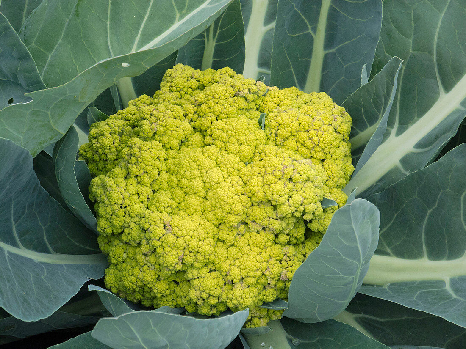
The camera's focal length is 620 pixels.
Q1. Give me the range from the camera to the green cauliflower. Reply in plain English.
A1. The green cauliflower lies at roughly 40 cm from the camera.

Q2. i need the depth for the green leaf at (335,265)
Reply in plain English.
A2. The green leaf at (335,265) appears at a camera distance of 35 cm.

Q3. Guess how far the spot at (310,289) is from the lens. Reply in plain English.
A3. From where the picture was taken, the spot at (310,289) is about 37 cm away.

